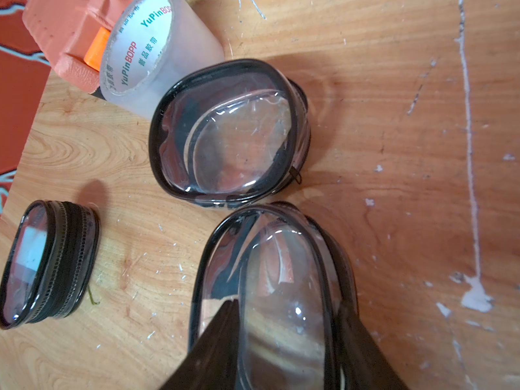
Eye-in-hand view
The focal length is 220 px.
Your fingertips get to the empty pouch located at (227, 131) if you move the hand 4.5 cm to the left, 4.9 cm up and 10.6 cm forward.
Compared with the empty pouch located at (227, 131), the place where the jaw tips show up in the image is lower.
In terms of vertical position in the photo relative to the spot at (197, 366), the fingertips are further up.
